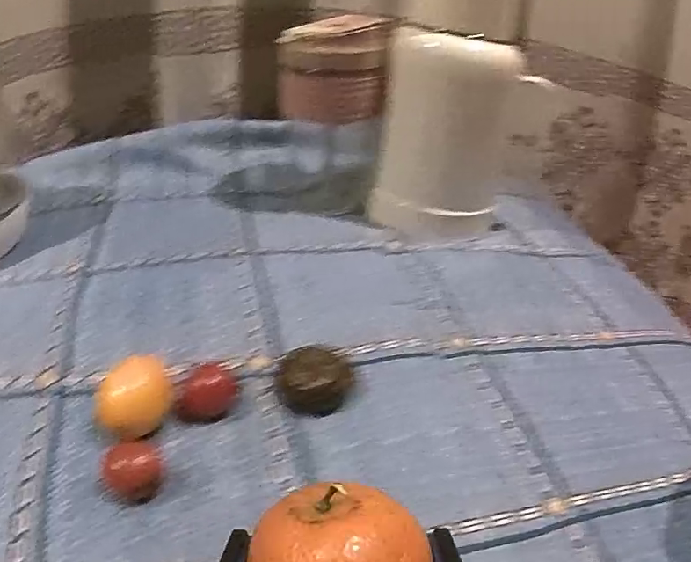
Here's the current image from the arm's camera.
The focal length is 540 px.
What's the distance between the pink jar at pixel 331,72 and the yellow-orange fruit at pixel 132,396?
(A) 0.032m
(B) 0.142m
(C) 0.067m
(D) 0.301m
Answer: (D) 0.301m
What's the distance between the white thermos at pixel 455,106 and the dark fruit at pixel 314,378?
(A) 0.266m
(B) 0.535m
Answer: (A) 0.266m
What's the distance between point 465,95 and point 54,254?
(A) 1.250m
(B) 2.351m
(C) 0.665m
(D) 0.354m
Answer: (D) 0.354m
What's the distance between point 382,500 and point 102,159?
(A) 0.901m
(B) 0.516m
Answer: (B) 0.516m
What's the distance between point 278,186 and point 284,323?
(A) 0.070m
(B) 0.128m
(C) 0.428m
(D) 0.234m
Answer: (D) 0.234m
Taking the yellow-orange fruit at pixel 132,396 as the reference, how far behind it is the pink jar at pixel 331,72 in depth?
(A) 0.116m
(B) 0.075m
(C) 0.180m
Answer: (C) 0.180m
